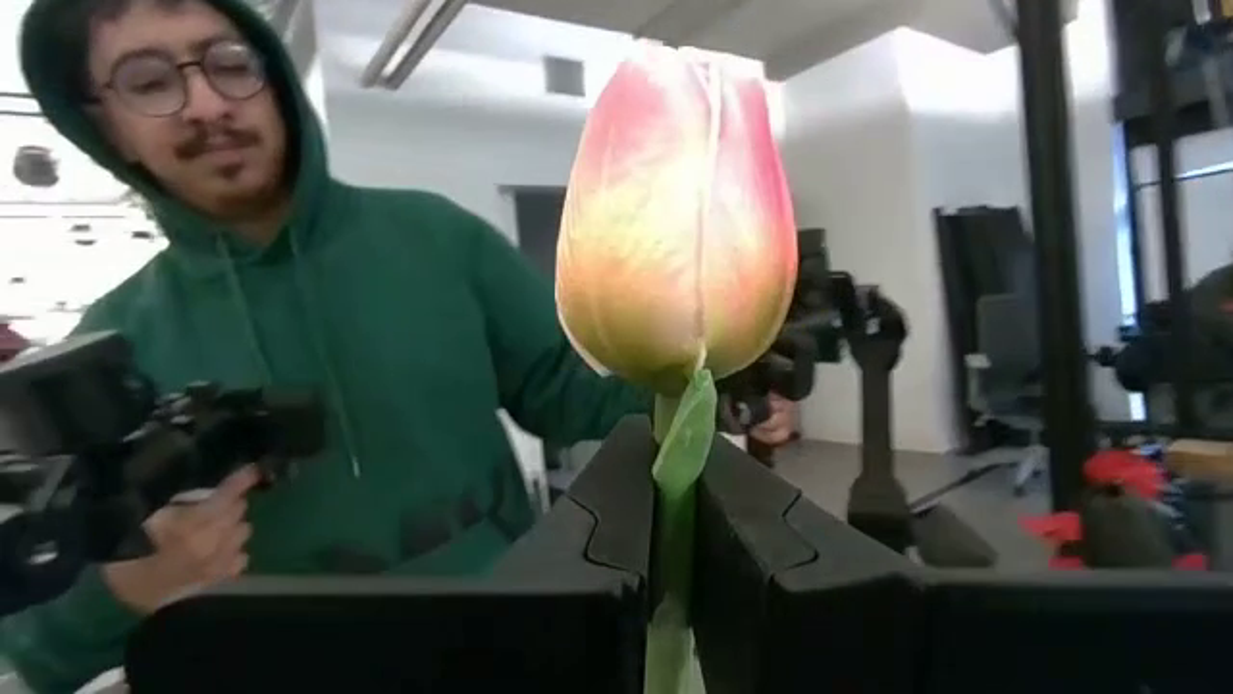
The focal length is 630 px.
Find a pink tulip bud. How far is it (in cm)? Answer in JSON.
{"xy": [679, 228], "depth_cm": 7.9}
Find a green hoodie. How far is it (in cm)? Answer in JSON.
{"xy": [388, 311], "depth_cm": 62.5}
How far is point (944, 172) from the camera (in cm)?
382.7
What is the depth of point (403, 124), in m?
3.300
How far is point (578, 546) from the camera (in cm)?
6.3
